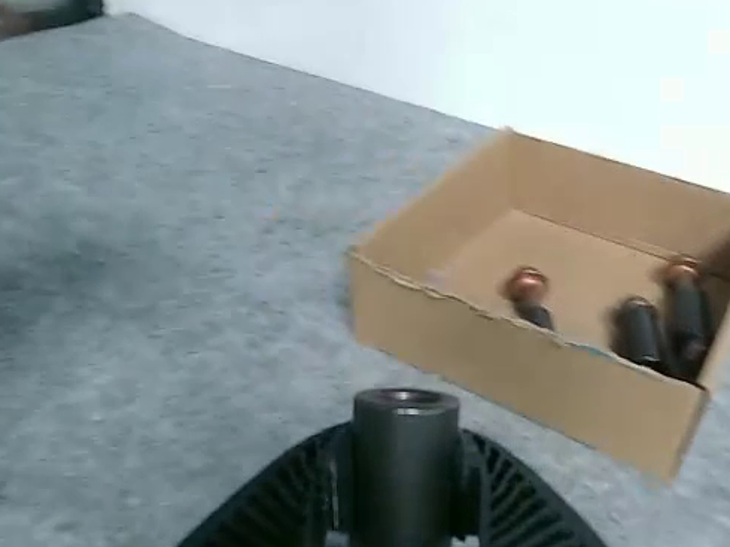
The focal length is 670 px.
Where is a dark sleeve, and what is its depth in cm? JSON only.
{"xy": [400, 488], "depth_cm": 11.5}
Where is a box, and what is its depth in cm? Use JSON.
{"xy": [437, 322], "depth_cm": 27.5}
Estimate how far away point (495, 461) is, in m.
0.120
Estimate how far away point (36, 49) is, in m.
0.601
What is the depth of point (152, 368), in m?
0.290
